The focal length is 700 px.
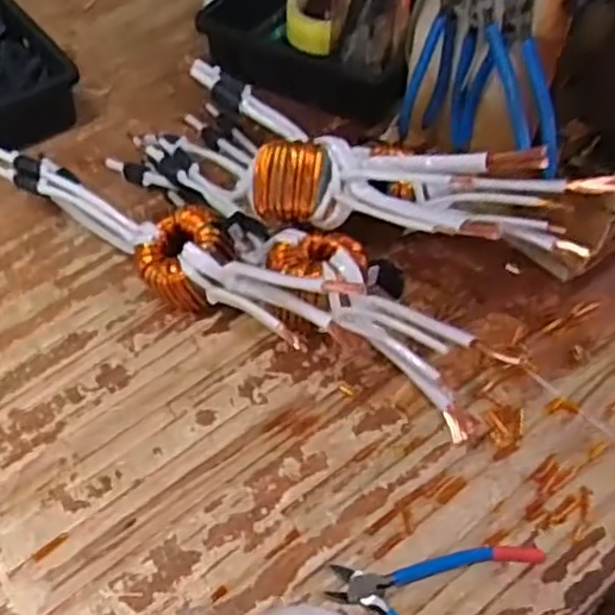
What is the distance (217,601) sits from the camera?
460 mm

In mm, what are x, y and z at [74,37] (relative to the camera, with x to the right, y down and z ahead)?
(-310, -343, 969)

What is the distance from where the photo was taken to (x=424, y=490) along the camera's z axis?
20.84 inches

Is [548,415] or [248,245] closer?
[548,415]

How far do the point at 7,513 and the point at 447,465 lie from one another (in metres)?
0.346

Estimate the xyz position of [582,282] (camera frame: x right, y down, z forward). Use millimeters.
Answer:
(242, -14, 684)

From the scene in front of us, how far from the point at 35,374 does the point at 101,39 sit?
1.795ft

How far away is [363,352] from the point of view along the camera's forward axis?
0.620 metres

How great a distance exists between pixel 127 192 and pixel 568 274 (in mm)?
441

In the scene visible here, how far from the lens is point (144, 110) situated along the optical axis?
2.817 feet

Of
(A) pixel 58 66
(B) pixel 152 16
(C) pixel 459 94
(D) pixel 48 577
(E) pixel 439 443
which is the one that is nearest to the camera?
(D) pixel 48 577

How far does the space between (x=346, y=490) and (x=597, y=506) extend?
0.184m

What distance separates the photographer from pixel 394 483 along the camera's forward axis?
1.747 ft

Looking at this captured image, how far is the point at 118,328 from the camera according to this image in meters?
0.633

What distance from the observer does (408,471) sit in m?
0.541

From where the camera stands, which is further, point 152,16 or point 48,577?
point 152,16

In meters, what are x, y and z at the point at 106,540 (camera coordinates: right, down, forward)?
(-0.152, 0.176, 0.491)

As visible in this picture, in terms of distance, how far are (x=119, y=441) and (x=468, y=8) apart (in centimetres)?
45.9

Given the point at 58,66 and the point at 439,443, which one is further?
the point at 58,66

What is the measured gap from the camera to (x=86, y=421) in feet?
1.850

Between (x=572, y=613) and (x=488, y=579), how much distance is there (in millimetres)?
56

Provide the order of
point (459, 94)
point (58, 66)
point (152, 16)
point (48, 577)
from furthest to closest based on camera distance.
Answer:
point (152, 16) → point (58, 66) → point (459, 94) → point (48, 577)

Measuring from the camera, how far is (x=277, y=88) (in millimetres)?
880
